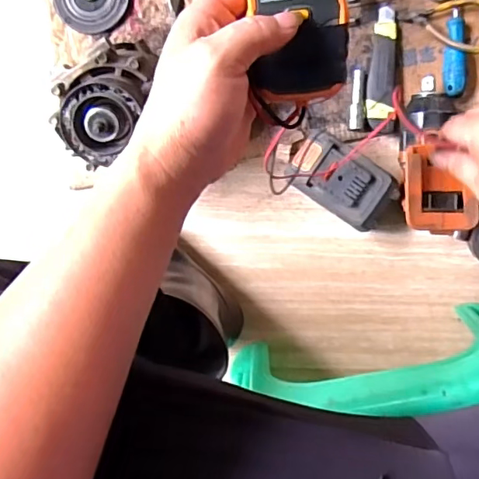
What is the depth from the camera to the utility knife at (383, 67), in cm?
65.5
